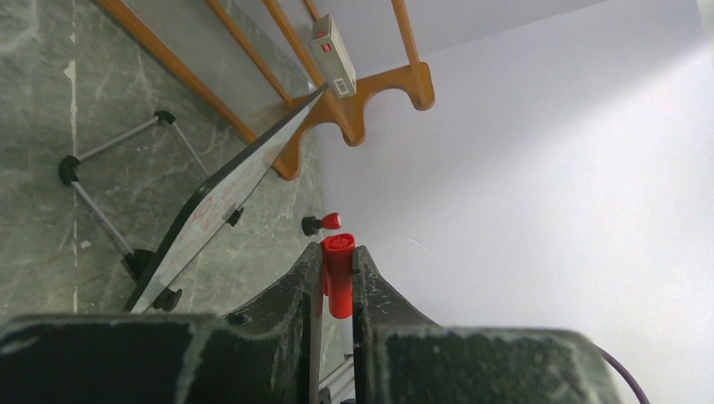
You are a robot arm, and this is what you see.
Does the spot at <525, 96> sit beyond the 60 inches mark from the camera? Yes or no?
no

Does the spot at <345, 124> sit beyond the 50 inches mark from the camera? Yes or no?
no

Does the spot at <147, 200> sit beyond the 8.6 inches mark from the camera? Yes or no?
yes

